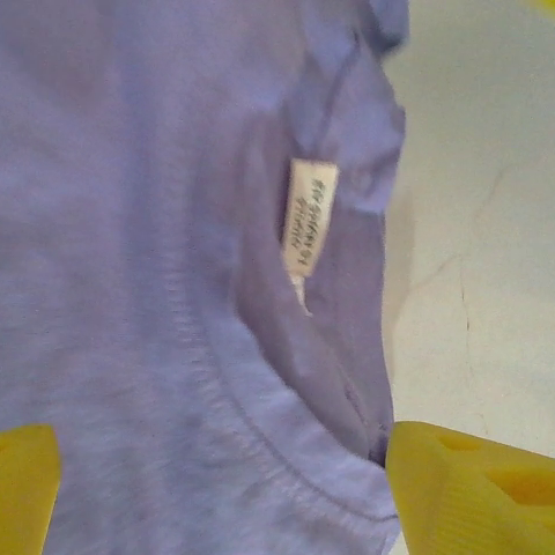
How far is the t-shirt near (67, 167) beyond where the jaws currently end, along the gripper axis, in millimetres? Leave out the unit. 54
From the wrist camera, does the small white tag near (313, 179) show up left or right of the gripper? right
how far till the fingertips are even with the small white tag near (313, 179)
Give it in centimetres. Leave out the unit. 8.2
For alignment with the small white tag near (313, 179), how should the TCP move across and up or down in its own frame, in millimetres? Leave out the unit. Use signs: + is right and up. [31, 35]
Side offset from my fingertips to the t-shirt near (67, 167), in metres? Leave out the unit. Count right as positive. -0.042
